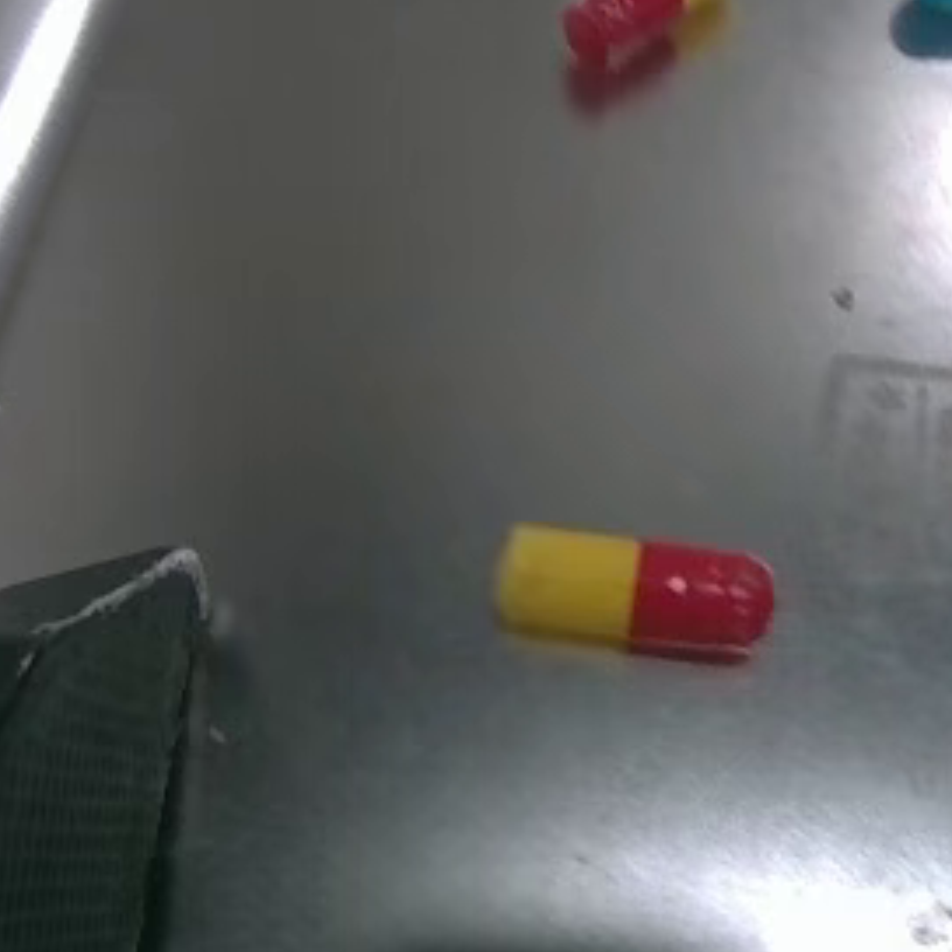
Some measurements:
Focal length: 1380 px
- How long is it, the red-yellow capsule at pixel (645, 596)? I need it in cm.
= 2.0
